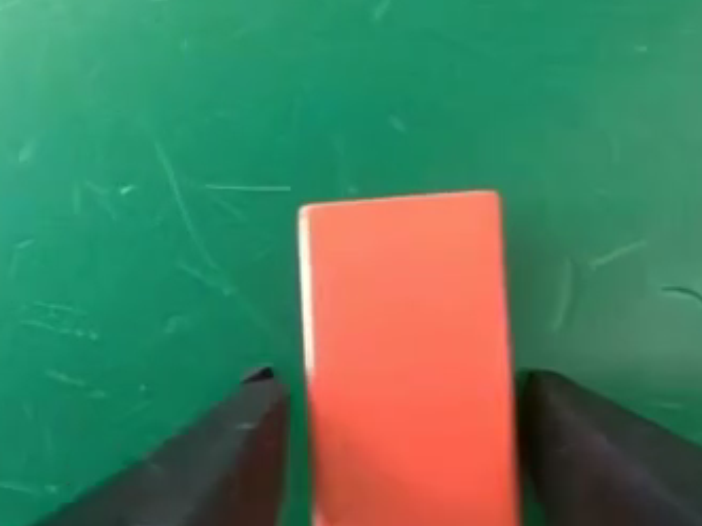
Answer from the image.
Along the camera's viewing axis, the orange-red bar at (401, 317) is 3.9 in out.
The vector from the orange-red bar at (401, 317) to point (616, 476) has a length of 1.4 in.
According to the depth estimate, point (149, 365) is 4.9 in from the camera.
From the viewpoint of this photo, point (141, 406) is 4.8 in away.
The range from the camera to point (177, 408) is 4.8 in.
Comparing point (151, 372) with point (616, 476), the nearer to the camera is point (616, 476).
